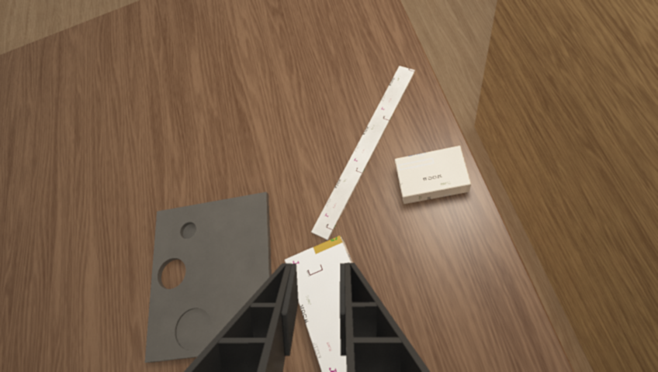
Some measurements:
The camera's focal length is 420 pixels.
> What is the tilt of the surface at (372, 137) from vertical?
about 90°
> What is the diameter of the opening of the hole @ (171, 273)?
about 1.6 inches
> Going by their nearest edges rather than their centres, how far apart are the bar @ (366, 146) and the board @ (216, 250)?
about 2.2 inches
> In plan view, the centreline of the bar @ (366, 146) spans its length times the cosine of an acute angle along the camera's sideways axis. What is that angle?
about 62°
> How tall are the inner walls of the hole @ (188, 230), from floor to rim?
about 0.3 inches
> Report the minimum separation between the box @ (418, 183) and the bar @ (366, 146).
about 1.4 inches
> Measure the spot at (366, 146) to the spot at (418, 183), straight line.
about 3.7 inches
